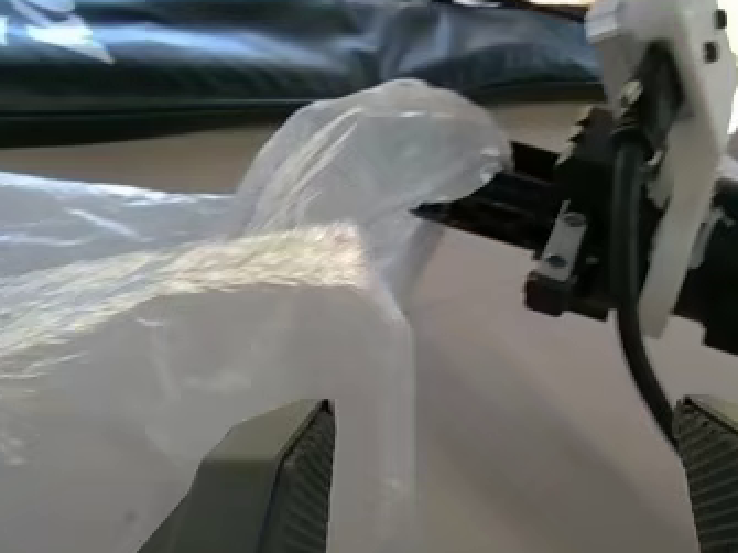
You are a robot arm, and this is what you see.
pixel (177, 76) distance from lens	41.7 cm
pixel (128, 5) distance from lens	44.6 cm
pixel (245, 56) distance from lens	45.0 cm
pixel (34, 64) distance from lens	37.9 cm
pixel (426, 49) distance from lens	53.8 cm
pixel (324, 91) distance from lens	46.7 cm
